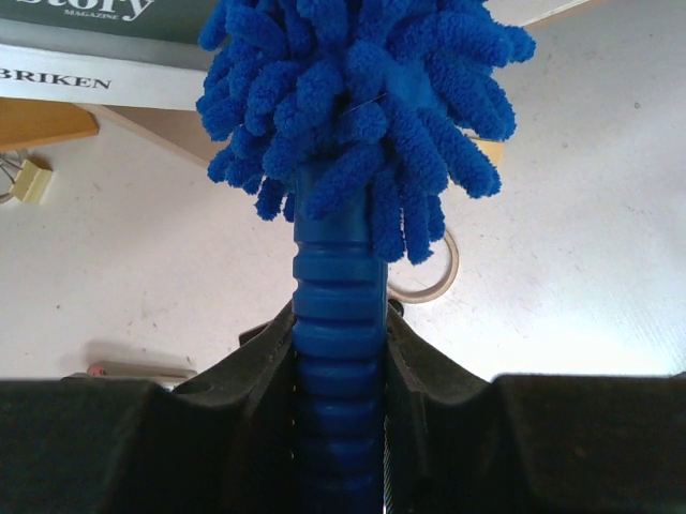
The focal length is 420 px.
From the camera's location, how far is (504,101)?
10.3 centimetres

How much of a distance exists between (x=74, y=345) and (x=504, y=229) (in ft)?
1.80

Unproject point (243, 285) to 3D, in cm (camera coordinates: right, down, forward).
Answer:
(-11.8, 3.4, 50.0)

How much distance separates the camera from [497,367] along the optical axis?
440 mm

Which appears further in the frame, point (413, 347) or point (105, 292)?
point (105, 292)

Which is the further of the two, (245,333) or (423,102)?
(245,333)

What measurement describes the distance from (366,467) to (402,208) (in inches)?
2.62

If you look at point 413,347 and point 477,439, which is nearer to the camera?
point 477,439

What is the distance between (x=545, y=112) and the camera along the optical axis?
440mm

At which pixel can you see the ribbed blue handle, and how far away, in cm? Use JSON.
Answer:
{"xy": [339, 284], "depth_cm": 10.8}

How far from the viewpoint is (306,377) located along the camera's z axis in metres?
0.11

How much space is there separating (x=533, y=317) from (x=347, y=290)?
38.5 cm

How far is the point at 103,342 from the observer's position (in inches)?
21.09

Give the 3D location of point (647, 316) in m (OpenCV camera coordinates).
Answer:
(0.303, 0.060, 0.414)

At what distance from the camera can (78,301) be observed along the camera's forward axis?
21.48 inches

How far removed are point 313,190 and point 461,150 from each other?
0.04 metres

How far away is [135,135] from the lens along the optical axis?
21.16 inches

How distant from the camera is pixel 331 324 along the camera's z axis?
0.11m

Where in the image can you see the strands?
(354, 96)
